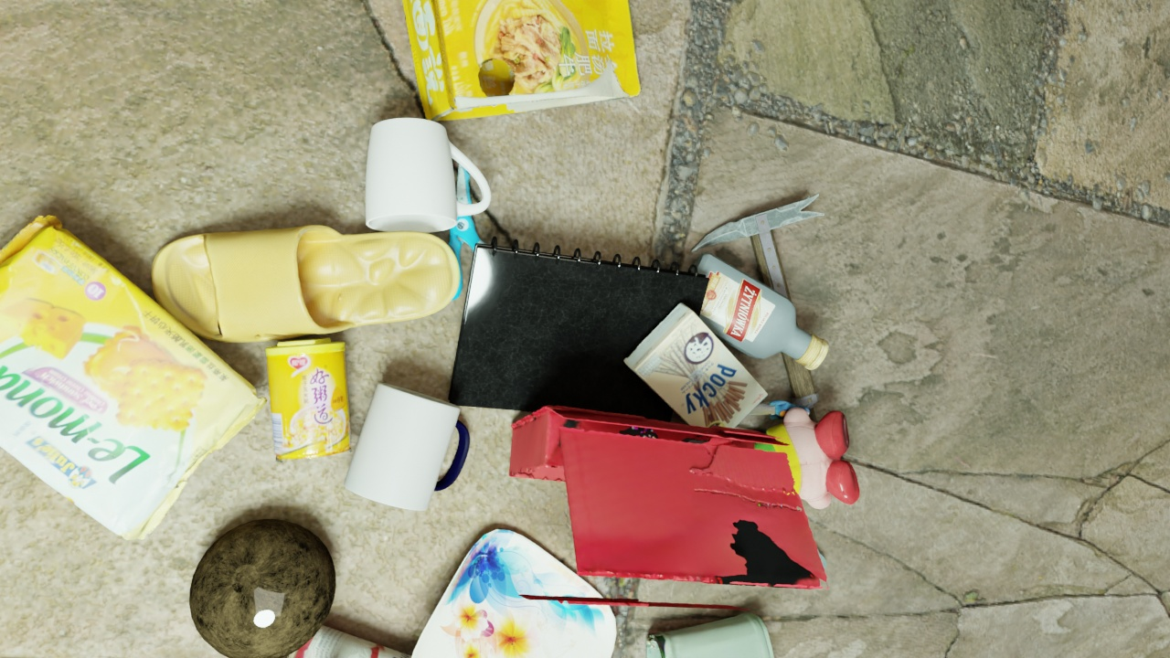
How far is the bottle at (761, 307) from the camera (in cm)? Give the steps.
Opposite edges: (696, 270), (827, 353)
Real size ~ 16.0 cm
Apparent size = sqrt((827 - 696)**2 + (353 - 270)**2) = 155 px
Focal length ~ 840 px
Distance = focal length * real size / apparent size = 840 * 16.0 / 155 = 86.7 cm
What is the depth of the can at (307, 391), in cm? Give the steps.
Opposite edges: (304, 338), (312, 457)
Real size ~ 10.6 cm
Apparent size = sqrt((312 - 304)**2 + (457 - 338)**2) = 119 px
Distance = focal length * real size / apparent size = 840 * 10.6 / 119 = 74.8 cm
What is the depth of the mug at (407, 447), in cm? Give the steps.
Opposite edges: (430, 397), (393, 507)
Real size ~ 10.7 cm
Apparent size = sqrt((430 - 393)**2 + (507 - 397)**2) = 116 px
Distance = focal length * real size / apparent size = 840 * 10.7 / 116 = 77.5 cm
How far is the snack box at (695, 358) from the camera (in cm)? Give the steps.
Opposite edges: (652, 329), (743, 419)
Real size ~ 12.8 cm
Apparent size = sqrt((743 - 652)**2 + (419 - 329)**2) = 128 px
Distance = focal length * real size / apparent size = 840 * 12.8 / 128 = 84.0 cm
